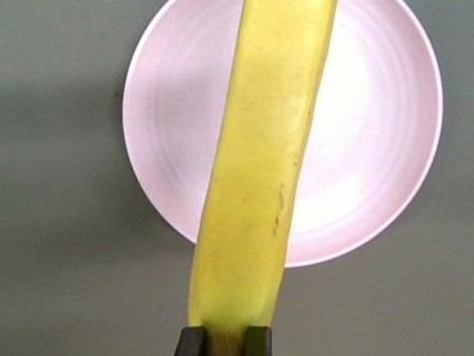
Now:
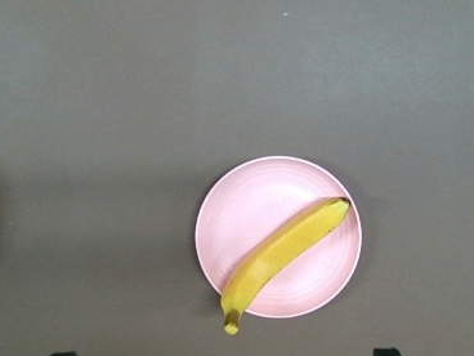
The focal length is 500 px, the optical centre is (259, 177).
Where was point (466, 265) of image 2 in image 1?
out of view
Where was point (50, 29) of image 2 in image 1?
out of view
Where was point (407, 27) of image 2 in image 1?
out of view
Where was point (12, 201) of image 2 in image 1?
out of view
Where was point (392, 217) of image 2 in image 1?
out of view
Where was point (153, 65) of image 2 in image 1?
out of view
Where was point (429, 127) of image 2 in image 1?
out of view
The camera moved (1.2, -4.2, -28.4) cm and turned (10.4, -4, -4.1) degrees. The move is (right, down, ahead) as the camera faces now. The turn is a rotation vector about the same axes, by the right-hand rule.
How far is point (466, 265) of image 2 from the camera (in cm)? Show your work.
Match in image 1: out of view, so can't triangulate
Estimated depth ≈ 60.8 cm
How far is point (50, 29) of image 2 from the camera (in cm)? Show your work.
Match in image 1: out of view, so can't triangulate
Estimated depth ≈ 58.9 cm
